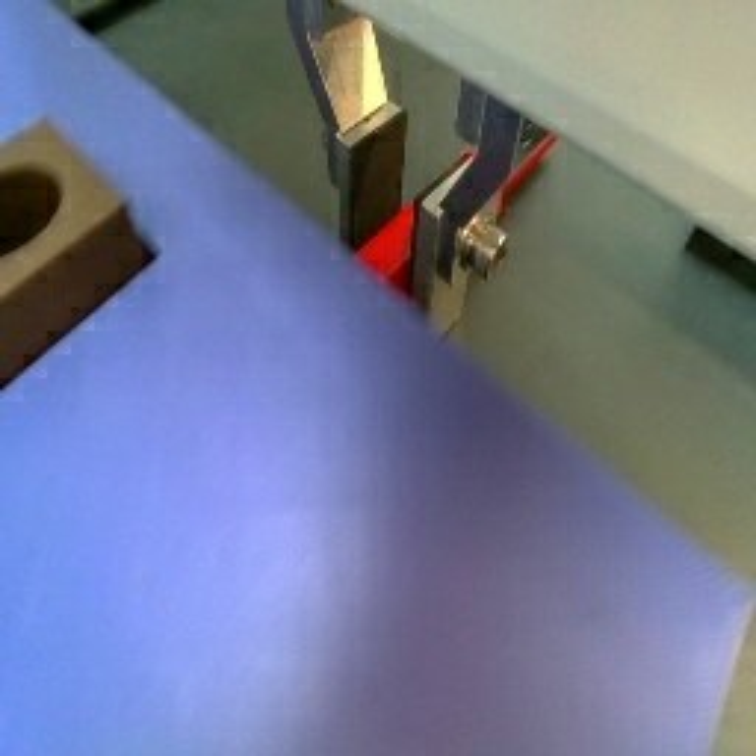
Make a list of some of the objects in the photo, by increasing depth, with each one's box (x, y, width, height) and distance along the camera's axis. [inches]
- blue board: [0, 0, 750, 756], 2.5 in
- brown block with hole: [0, 121, 151, 266], 2.9 in

